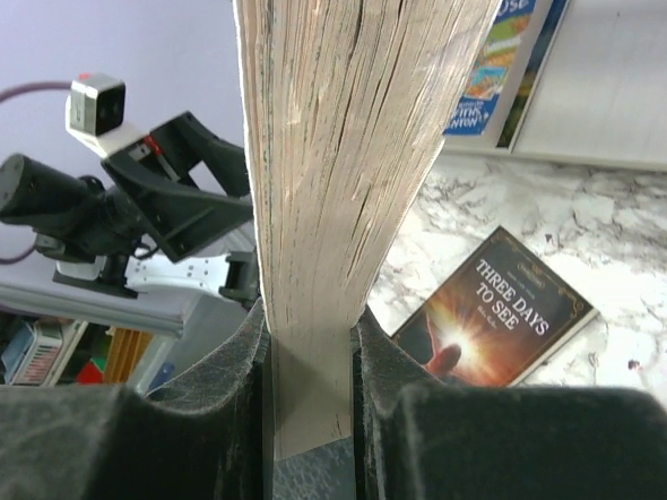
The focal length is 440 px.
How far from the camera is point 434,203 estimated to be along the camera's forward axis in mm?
606

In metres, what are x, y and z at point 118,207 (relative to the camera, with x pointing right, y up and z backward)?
(-0.199, 0.039, -0.409)

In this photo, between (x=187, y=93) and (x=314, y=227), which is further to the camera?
(x=187, y=93)

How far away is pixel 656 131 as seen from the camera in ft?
1.287

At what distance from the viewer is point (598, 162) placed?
42.5cm

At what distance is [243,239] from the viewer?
25.82 inches

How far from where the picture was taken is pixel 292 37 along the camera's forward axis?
0.075 metres

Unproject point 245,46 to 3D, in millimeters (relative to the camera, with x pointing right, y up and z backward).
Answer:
(-15, 34, -74)

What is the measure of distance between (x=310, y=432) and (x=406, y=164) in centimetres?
8.0

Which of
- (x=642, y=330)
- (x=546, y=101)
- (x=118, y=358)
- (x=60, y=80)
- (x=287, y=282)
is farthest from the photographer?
(x=118, y=358)

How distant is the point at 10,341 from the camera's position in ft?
7.727

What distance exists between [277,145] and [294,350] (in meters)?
0.055

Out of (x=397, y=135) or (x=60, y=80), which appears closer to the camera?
(x=397, y=135)

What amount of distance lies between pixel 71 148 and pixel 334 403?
0.716 m

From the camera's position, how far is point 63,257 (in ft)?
1.508

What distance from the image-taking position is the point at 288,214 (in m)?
0.095

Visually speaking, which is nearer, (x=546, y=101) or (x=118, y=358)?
(x=546, y=101)

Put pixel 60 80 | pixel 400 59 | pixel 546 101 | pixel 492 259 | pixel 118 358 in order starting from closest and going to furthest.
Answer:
pixel 400 59
pixel 546 101
pixel 492 259
pixel 60 80
pixel 118 358

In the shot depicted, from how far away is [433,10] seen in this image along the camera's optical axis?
0.265ft

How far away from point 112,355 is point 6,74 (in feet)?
6.792

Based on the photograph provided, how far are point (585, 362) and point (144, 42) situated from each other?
0.731 meters

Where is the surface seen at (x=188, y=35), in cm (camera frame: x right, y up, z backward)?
(-23.2, 34.2, -70.5)

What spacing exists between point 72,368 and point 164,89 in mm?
2241
